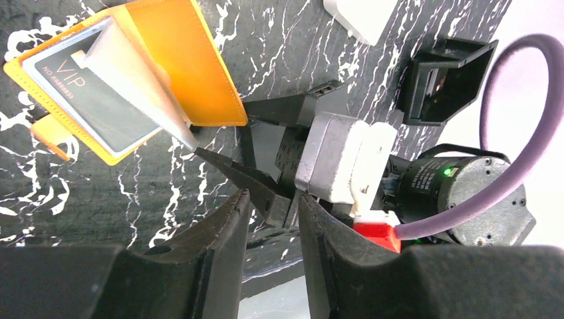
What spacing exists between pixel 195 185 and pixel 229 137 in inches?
2.67

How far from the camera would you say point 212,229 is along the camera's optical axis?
0.09 meters

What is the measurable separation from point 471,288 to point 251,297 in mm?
553

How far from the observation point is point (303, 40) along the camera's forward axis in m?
0.33

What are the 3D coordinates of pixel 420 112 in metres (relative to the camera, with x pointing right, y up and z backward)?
(0.265, 0.091, -0.526)

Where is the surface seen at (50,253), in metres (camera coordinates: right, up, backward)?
(-0.026, -0.011, -0.033)

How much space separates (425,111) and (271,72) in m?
0.36

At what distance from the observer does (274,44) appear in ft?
1.02

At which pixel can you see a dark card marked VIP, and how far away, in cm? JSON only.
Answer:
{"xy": [83, 94], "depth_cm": 21.6}

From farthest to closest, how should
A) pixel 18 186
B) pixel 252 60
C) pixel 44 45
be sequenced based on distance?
pixel 252 60 > pixel 18 186 > pixel 44 45

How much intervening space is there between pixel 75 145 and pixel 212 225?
7.99 inches

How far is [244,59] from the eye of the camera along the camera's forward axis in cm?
29.5

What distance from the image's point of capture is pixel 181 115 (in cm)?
25.0

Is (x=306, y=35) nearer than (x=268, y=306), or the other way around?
(x=306, y=35)

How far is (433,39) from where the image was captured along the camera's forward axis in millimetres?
520

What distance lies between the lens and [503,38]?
0.70 meters

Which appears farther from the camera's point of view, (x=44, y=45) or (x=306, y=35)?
(x=306, y=35)

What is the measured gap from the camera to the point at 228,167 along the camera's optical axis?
0.775 feet

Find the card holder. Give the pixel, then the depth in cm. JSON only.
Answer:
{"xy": [185, 66], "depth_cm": 21.2}
